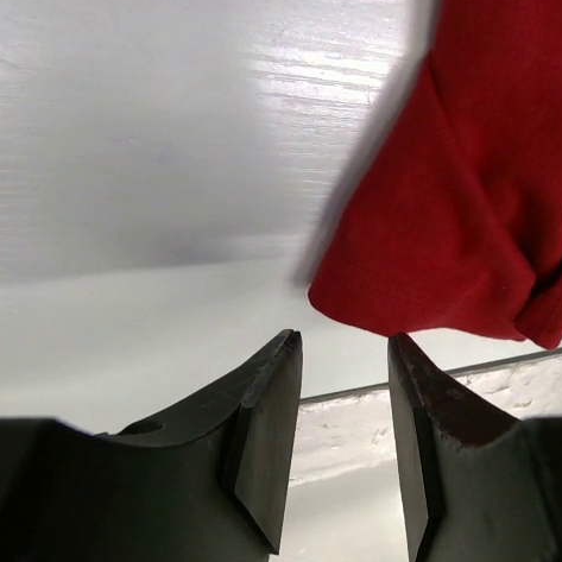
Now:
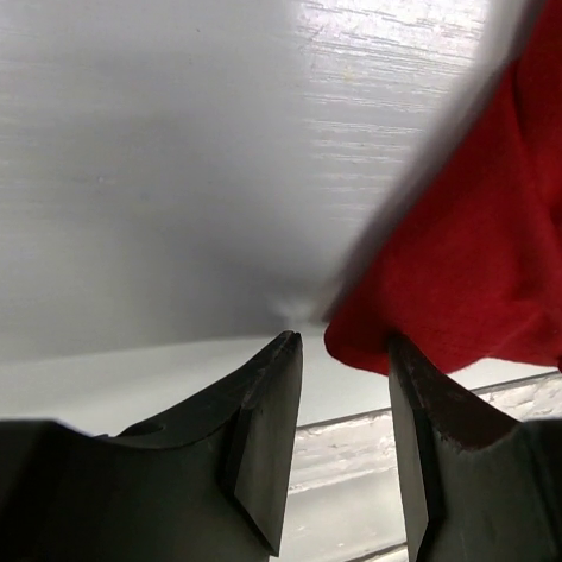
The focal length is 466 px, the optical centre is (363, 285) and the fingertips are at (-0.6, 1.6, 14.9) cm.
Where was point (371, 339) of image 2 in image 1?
[345, 289]
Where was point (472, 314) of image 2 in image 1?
[428, 268]
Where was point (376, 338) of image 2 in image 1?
[349, 287]
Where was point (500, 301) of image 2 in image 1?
[452, 255]
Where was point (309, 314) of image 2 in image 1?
[294, 272]
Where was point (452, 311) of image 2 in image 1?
[411, 264]
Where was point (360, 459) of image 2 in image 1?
[352, 447]
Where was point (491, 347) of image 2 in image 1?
[451, 303]
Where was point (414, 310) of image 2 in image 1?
[378, 261]
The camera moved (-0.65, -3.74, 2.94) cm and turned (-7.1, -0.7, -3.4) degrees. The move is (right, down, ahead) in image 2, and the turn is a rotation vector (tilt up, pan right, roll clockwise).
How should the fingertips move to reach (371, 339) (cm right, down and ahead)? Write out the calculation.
Same point in image 1: (345, 289)
Lens distortion: small
With the camera's turn undone = (345, 289) rotated by (7.1, 0.7, 3.4) degrees = (352, 230)
Shift in y = 230 − 339 = -109 px
Pixels from centre = 230 − 285 = -55 px
Depth = (focal length × move down − pixels from centre × move ahead) ÷ shift = (466 × (-3.74) − (-55) × 2.94) ÷ (-109) = (-1742.84 − (-161.7)) ÷ (-109) = -1581.14 ÷ (-109) = 14.5 cm
Right of the camera = (x − centre x) × depth ÷ focal length = (371 − 363) × 14.5 ÷ 466 = 0.2 cm
Down from the camera = (y − centre y) × depth ÷ focal length = (339 − 285) × 14.5 ÷ 466 = 1.7 cm
Offset = (right, down, depth) − fingertips = (0.2, 1.7, 14.5) − (-0.6, 1.6, 14.9) = (0.8, 0.1, -0.4) cm
Would the fingertips close on that exact spot? yes
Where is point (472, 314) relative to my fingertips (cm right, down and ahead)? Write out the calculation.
Same point in image 1: (428, 268)
Lens distortion: small
With the camera's turn undone = (428, 268) rotated by (7.1, 0.7, 3.4) degrees = (437, 214)
Shift in y = 214 − 314 = -100 px
Pixels from centre = 214 − 285 = -71 px
Depth = (focal length × move down − pixels from centre × move ahead) ÷ shift = (466 × (-3.74) − (-71) × 2.94) ÷ (-100) = (-1742.84 − (-208.74)) ÷ (-100) = -1534.1 ÷ (-100) = 15.3 cm
Right of the camera = (x − centre x) × depth ÷ focal length = (472 − 363) × 15.3 ÷ 466 = 3.6 cm
Down from the camera = (y − centre y) × depth ÷ focal length = (314 − 285) × 15.3 ÷ 466 = 1.0 cm
Offset = (right, down, depth) − fingertips = (3.6, 1.0, 15.3) − (-0.6, 1.6, 14.9) = (4.2, -0.6, 0.4) cm
Would the fingertips close on that exact spot? maybe
